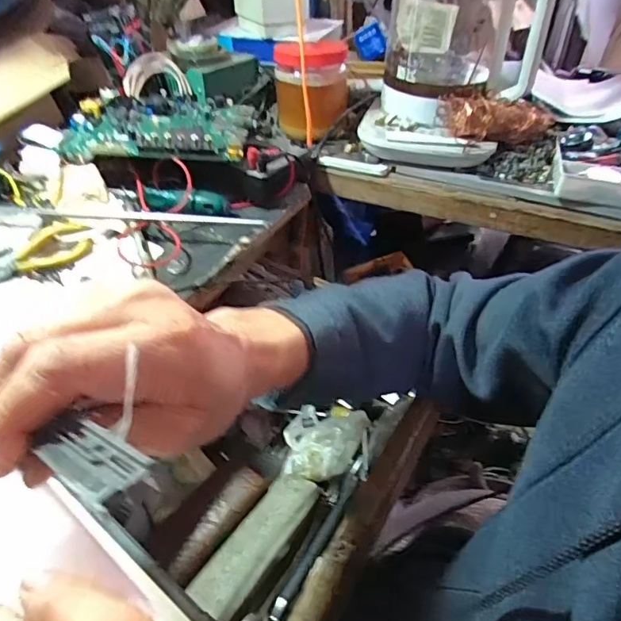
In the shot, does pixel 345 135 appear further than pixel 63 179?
Yes

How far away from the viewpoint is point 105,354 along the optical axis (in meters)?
0.17

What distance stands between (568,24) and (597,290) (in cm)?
264.8

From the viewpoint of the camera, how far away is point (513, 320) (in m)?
0.31

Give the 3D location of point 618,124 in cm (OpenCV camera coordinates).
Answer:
(37.8, -22.7, 59.3)

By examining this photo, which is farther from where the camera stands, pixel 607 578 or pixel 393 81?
pixel 393 81

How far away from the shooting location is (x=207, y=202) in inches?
21.03

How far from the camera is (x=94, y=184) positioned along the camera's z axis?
514 mm

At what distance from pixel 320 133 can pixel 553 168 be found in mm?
295

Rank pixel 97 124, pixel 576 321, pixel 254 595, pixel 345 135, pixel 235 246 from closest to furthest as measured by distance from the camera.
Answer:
pixel 576 321 < pixel 254 595 < pixel 235 246 < pixel 97 124 < pixel 345 135

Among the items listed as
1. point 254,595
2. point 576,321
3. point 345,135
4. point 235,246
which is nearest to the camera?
point 576,321

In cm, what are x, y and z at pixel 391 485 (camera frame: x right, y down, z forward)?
(6.9, 14.9, 40.2)

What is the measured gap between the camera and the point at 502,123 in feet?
1.86

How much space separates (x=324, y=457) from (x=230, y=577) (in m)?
0.14

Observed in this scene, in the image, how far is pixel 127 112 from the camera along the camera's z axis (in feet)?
1.96

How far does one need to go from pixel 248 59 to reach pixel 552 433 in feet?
2.18

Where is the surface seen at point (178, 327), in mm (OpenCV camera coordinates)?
(-52, 7, 196)

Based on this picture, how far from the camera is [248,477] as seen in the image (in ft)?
1.53

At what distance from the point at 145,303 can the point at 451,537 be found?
0.43m

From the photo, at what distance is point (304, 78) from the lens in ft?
2.01

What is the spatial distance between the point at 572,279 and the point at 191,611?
0.930ft

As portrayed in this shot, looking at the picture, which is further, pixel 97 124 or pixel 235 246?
pixel 97 124

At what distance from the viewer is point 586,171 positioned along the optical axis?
0.52 meters
